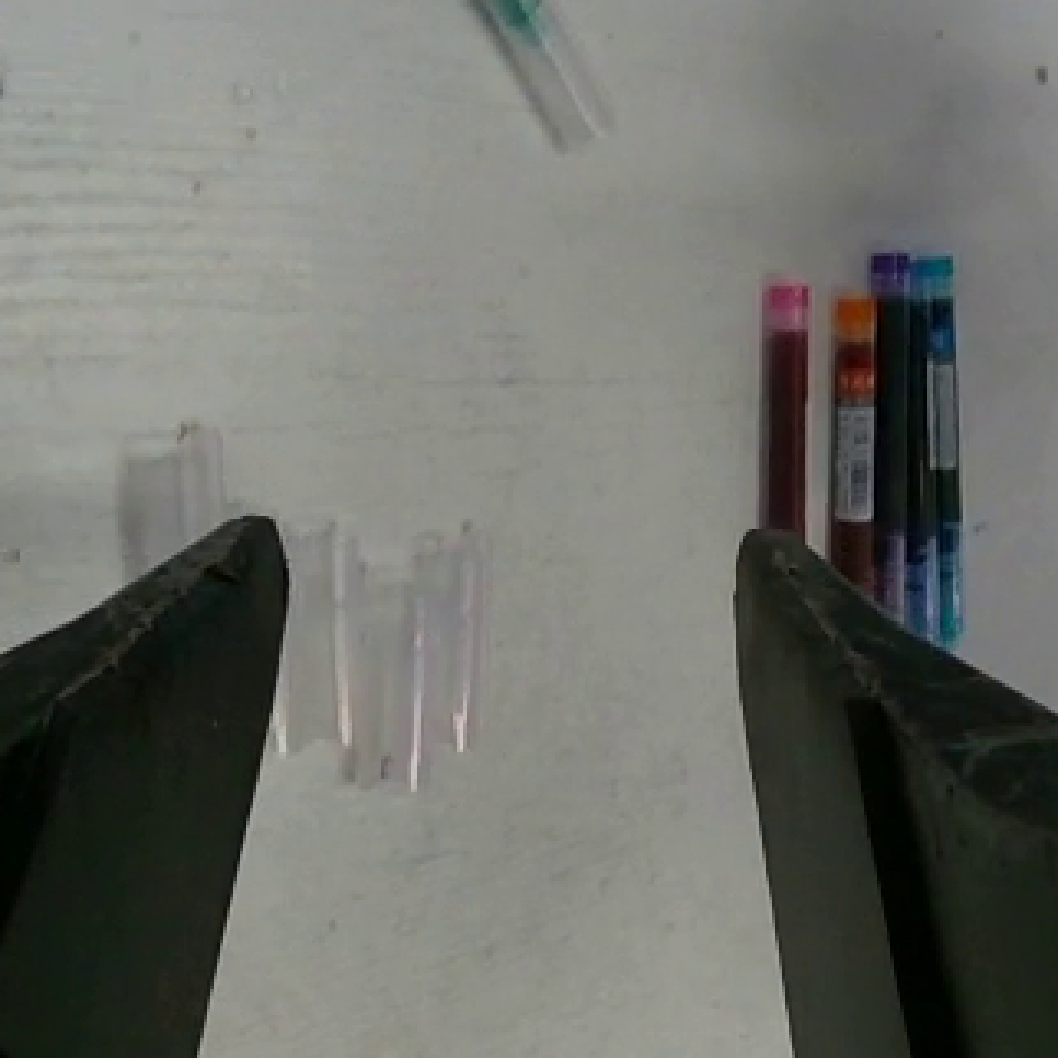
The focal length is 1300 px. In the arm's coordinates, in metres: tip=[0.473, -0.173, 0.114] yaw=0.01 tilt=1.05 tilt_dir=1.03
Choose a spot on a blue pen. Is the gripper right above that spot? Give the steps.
Blue pen: pixel (938, 264)
Where the gripper would land: (146, 486)
Offset right in the image ≈ 0.222 m
Offset up in the image ≈ 0.047 m
Image right, in the arm's axes = (cos(yaw), sin(yaw)) = (cos(0.01), sin(0.01)) = (1.000, 0.010)
Image up, in the arm's axes = (-sin(yaw), cos(yaw)) = (-0.010, 1.000)
Move = offset right × image right + offset up × image up = 0.222 × (1.000, 0.010) + 0.047 × (-0.010, 1.000) = (0.222, 0.049) m
Target = tip + move = (0.473, -0.173) + (0.222, 0.049) = (0.695, -0.124) m
Length of the move = √(0.222² + 0.049²) = 0.227 m
Lined up (within 0.02 m)? 0.227 ≥ 0.02, so no
